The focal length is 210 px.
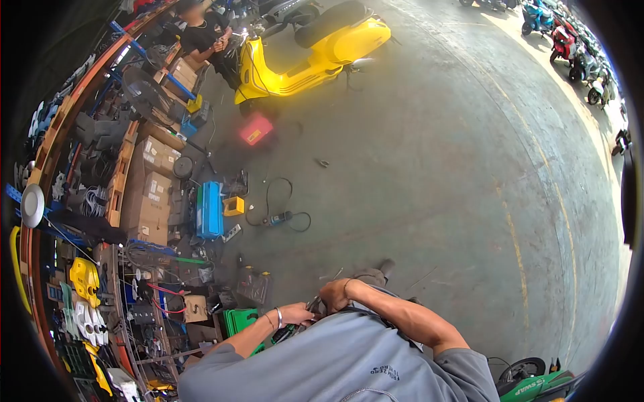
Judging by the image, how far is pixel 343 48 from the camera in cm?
135.2

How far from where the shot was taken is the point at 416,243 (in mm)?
1378

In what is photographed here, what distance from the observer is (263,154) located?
1931 mm

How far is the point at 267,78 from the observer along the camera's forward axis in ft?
4.781

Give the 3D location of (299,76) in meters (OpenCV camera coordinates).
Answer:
(-0.211, -1.123, 1.645)

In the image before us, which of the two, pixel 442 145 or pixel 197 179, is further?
pixel 197 179

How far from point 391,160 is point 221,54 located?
5.431ft

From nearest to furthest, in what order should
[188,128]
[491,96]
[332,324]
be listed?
[332,324] < [491,96] < [188,128]

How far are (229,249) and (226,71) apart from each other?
1637 millimetres

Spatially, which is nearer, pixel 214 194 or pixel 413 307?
pixel 413 307

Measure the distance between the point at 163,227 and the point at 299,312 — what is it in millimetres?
2481

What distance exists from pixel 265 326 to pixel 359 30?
186.5cm

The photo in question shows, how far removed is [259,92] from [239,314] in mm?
1829

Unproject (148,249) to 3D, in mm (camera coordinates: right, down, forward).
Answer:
(-1311, 374, 1109)

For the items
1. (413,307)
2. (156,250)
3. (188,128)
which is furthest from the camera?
(188,128)

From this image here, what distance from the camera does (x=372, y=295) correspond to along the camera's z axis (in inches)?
15.25

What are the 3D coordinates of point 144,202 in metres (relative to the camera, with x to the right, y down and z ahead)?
(-2.064, 0.030, 1.725)

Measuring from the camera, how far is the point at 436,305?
1.206m

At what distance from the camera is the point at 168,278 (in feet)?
5.186

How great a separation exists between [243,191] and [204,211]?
0.472m

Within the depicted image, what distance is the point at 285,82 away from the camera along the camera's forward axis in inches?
65.77

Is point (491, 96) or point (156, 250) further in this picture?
point (491, 96)

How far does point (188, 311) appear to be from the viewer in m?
1.369
